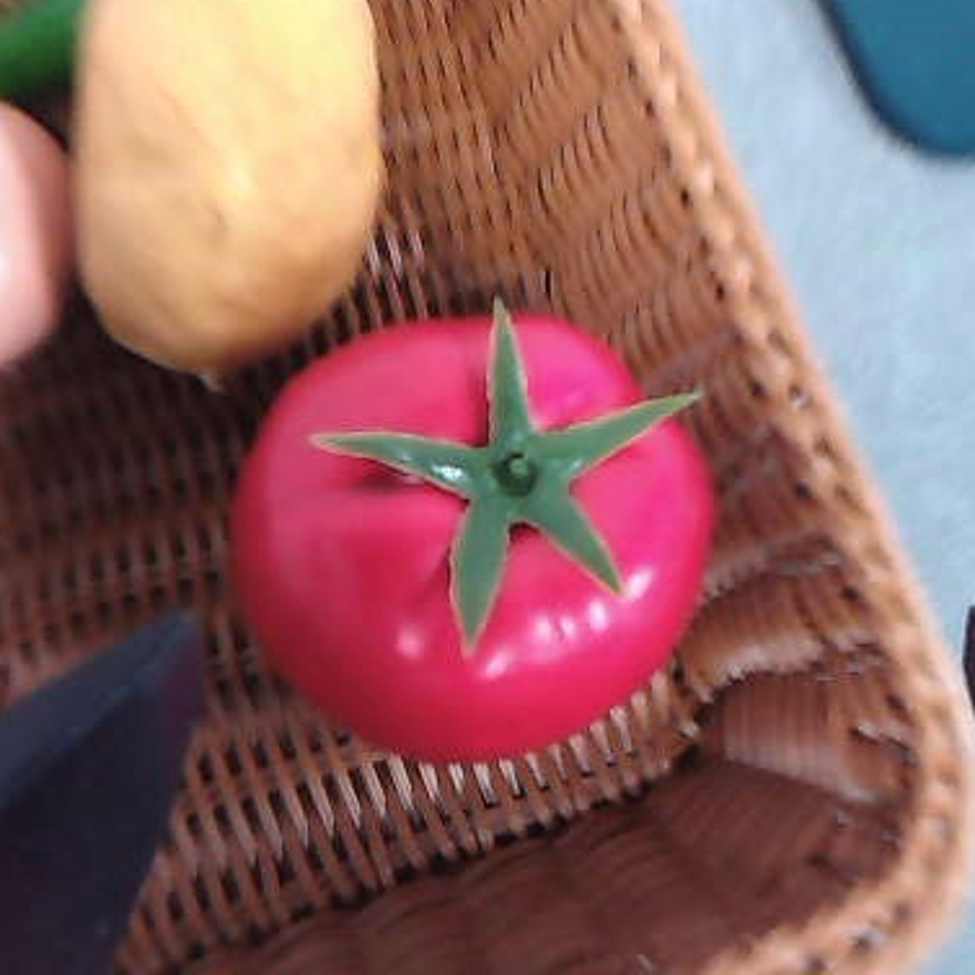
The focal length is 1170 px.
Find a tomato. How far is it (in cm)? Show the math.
Pixel: (474, 534)
Edge pixels: (232, 578), (709, 496)
Apparent span = √((709 - 232)² + (578 - 496)²) = 484 px
Physical span ≈ 8.2 cm
Distance = focal length · physical span / apparent span = 1170 · 8.2 / 484 = 19.8 cm
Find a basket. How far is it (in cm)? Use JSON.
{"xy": [766, 813], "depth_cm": 21.5}
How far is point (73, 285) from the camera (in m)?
0.24
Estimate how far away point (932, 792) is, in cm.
19.3
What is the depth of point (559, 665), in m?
0.18
